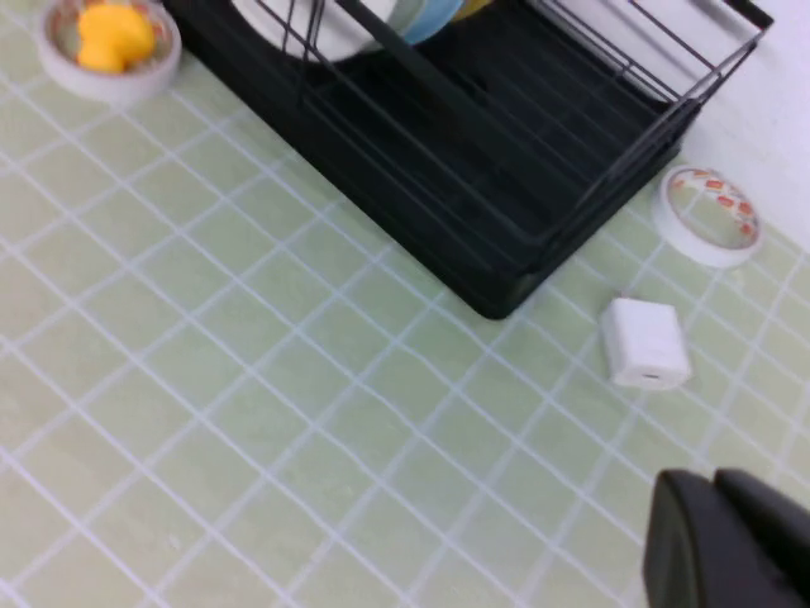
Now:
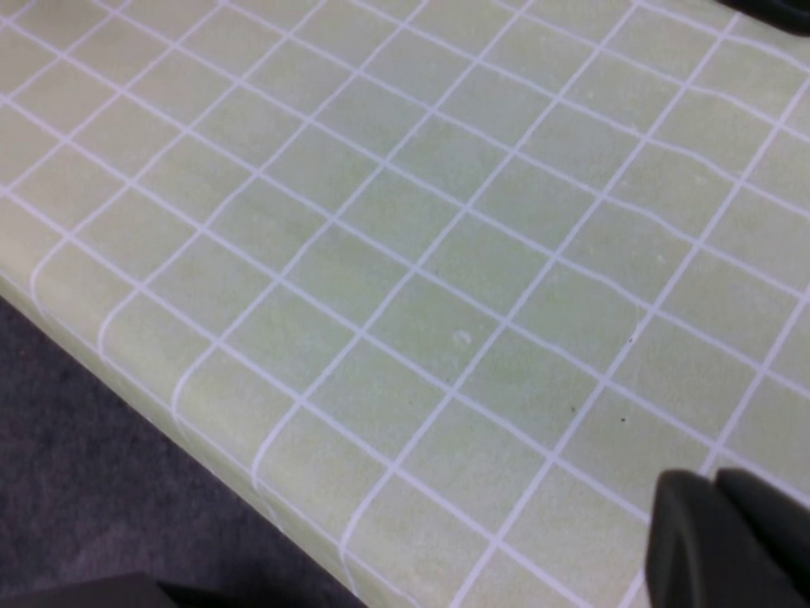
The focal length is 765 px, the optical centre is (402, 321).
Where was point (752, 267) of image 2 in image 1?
[412, 507]
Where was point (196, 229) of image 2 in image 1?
out of view
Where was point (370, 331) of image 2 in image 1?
[85, 522]
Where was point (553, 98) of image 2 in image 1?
[293, 329]
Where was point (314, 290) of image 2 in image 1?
[40, 475]
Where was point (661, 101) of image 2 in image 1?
[375, 351]
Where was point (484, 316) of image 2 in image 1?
[192, 521]
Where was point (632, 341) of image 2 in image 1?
[309, 559]
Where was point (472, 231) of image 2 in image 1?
[200, 439]
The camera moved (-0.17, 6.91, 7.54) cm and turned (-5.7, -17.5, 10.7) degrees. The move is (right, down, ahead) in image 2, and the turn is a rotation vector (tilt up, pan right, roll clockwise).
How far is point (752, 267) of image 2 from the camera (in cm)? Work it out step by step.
In image 1: (412, 507)
Lens distortion: small
Corrected for the turn = (412, 507) rotated by (5.7, 17.5, -10.7) degrees = (680, 409)
Disparity in y = 409 - 267 = 142 px
Pixels from centre = 409 - 321 = 88 px
Depth = (focal length · move down - pixels from centre · move ahead) / disparity = (765 · 6.91 - 88 · 7.54) / 142 = (5286.15 - 663.52) / 142 = 4622.63 / 142 = 32.6 cm
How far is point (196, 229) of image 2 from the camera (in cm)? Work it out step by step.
In image 1: out of view, so can't triangulate
Depth by eye ≈ 36.0 cm
